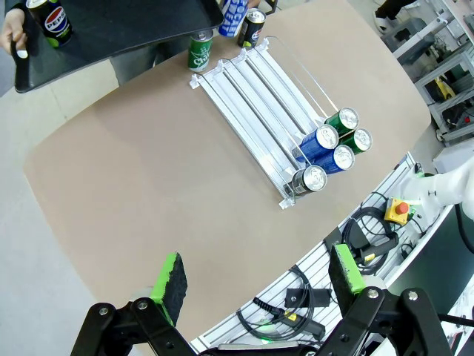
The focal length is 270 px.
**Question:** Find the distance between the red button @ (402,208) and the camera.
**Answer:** 75.7 centimeters.

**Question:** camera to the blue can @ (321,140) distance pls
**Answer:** 51.3 centimeters.

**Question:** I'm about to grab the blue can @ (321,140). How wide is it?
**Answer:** 5.0 centimeters.

